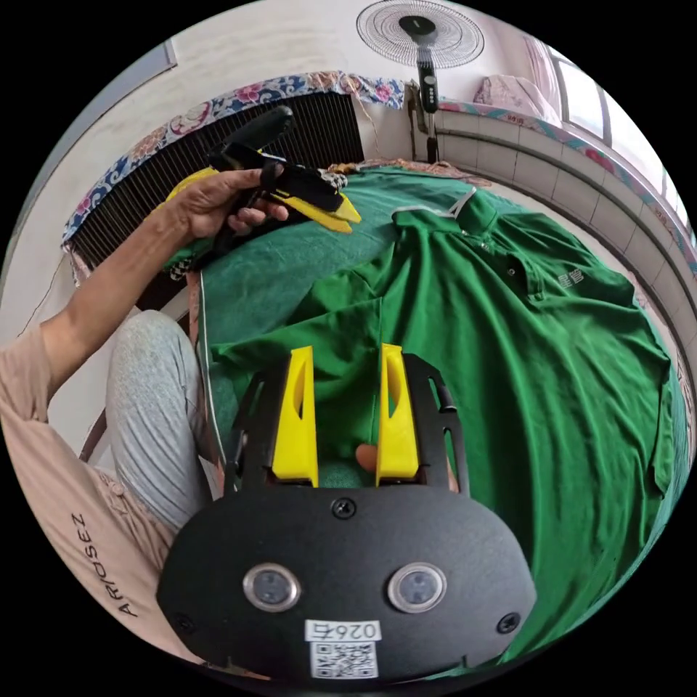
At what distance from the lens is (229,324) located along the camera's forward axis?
1.030ft

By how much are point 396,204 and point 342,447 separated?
59.4 centimetres

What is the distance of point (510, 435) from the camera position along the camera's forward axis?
0.521 ft

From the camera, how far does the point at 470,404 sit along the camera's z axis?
185 millimetres

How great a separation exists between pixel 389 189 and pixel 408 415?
0.768 meters

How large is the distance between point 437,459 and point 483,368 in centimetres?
18.3

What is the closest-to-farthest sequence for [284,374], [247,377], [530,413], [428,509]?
[428,509]
[284,374]
[530,413]
[247,377]

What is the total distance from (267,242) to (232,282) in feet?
0.529

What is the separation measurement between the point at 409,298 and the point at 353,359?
0.380 feet

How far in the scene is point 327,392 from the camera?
0.211 metres

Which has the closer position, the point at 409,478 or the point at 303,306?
the point at 409,478

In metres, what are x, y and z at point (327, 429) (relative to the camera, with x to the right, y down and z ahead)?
(-0.023, 0.077, 0.195)

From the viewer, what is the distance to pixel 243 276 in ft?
1.286

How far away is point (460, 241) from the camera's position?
29.5cm

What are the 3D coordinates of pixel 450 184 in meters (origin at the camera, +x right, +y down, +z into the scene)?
(0.324, -0.543, 0.486)

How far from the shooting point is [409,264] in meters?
0.289

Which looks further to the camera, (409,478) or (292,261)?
(292,261)

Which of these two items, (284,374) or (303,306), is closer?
(284,374)

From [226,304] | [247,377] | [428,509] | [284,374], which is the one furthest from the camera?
[226,304]

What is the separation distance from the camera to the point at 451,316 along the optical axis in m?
0.236

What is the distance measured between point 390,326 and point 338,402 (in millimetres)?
108

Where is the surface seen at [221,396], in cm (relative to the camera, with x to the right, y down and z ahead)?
(-17.6, 6.0, 24.0)

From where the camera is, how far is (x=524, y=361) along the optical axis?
7.60 inches
